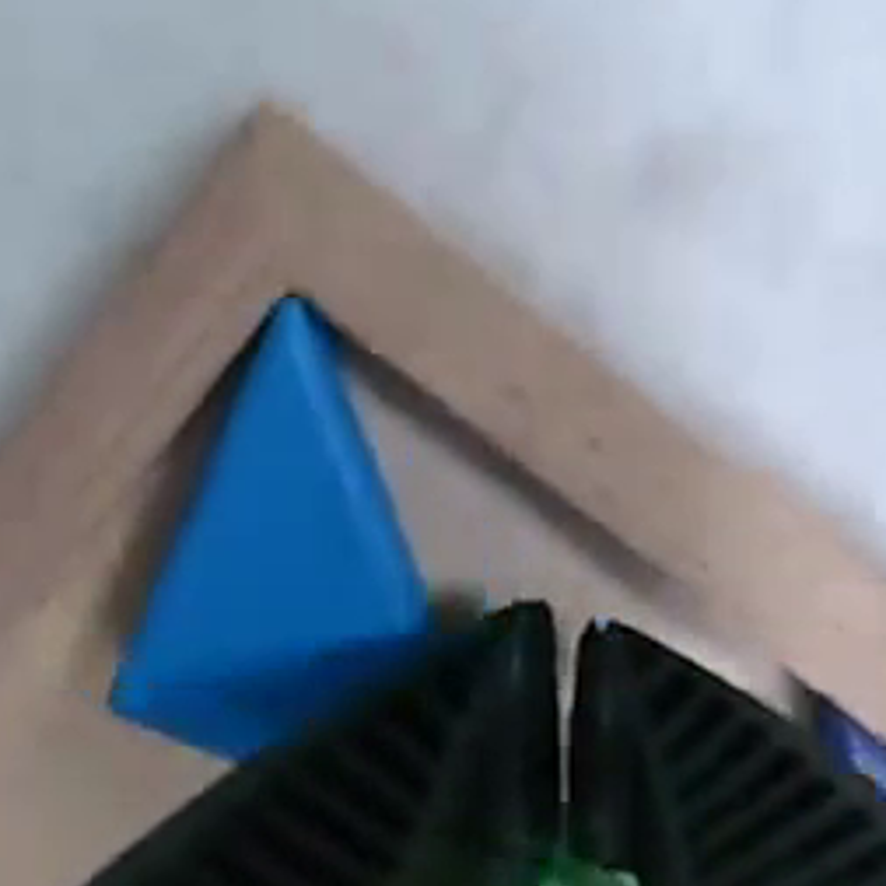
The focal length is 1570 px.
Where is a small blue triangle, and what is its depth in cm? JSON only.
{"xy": [288, 600], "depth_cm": 11.4}
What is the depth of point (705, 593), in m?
0.117
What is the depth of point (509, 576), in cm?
11.9
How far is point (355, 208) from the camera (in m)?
0.113
